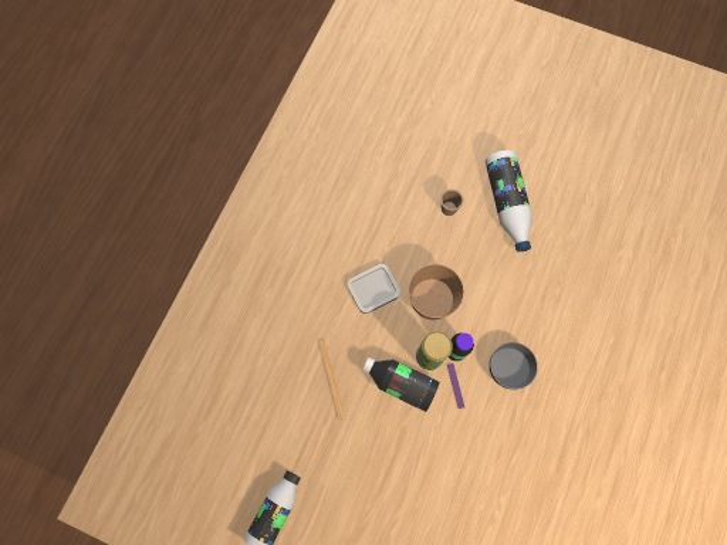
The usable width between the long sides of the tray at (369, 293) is 2.4 inches.
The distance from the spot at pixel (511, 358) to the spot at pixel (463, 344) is 5.9 inches.
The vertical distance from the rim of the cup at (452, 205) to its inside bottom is 1.7 inches.
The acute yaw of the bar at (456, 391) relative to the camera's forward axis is 12 deg.
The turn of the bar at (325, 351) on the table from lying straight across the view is 75 deg.
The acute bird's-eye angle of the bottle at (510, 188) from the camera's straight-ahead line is 9 deg.
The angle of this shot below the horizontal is 74 deg.
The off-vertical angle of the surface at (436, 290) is 89 deg.
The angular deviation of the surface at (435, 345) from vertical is 90 deg.
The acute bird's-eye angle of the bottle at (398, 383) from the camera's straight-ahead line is 64 deg.
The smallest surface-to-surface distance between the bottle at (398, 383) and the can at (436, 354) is 0.5 inches.
